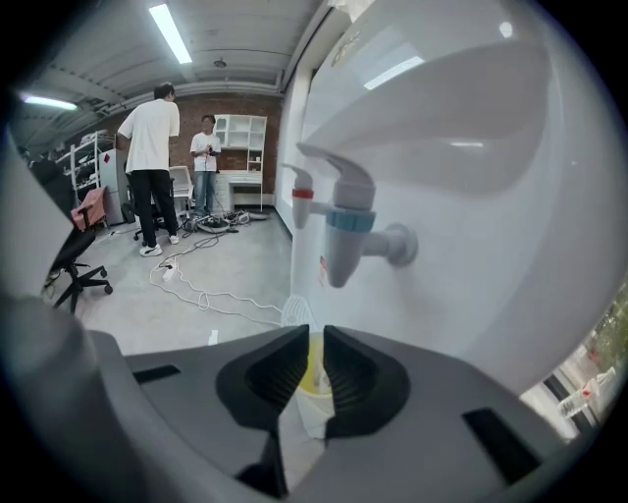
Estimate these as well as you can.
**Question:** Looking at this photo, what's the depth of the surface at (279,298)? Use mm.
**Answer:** about 953 mm

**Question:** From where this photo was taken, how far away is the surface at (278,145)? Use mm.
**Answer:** about 2567 mm

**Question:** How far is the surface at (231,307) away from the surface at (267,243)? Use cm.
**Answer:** about 97.4 cm

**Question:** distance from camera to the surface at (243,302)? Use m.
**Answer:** about 0.873 m

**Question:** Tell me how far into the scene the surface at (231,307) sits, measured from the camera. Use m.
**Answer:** about 0.815 m

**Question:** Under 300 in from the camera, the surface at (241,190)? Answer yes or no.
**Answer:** yes

